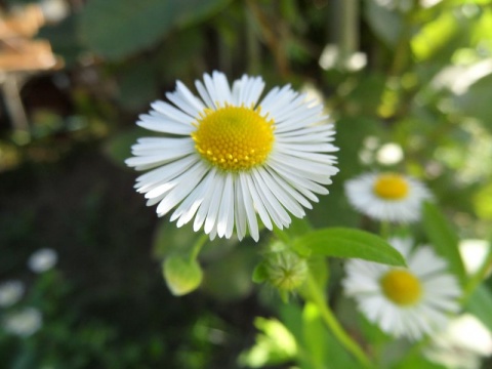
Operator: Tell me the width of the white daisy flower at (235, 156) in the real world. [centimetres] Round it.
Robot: 2 cm
